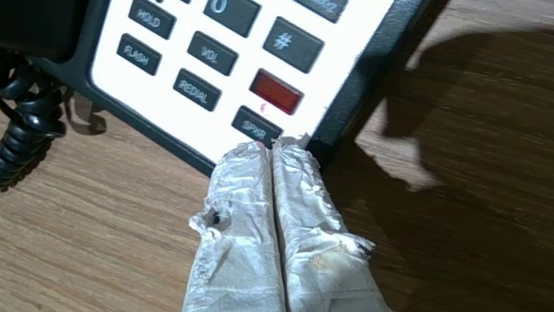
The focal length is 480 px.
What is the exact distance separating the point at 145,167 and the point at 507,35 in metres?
0.124

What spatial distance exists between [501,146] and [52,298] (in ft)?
0.619

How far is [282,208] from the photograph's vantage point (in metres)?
0.099

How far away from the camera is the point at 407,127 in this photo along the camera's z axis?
152 mm

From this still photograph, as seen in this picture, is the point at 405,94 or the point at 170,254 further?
the point at 170,254

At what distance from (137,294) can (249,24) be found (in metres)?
0.124

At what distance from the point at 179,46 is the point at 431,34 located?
7.1cm

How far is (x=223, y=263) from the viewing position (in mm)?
85

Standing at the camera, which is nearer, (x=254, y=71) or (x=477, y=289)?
(x=254, y=71)

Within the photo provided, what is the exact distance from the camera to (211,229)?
92 mm

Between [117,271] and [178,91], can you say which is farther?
[117,271]

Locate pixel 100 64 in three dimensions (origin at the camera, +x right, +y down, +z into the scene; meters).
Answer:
(-0.053, -0.027, 0.142)

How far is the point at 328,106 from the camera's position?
12.6 cm

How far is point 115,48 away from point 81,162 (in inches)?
2.56

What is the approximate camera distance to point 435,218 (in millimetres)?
157

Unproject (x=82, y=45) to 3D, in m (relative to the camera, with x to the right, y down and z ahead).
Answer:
(-0.059, -0.033, 0.142)

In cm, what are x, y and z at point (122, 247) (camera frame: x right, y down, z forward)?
(-6.3, 3.7, 18.9)

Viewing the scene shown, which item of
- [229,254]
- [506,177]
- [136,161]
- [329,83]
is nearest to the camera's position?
[229,254]

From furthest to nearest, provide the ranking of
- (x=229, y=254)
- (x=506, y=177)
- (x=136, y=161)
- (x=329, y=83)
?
(x=136, y=161) > (x=506, y=177) > (x=329, y=83) > (x=229, y=254)

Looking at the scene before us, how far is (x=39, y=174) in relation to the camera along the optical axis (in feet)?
0.627

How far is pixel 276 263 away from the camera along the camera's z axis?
86mm

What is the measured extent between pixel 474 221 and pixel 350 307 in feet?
0.290

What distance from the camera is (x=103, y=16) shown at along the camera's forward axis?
0.136 metres
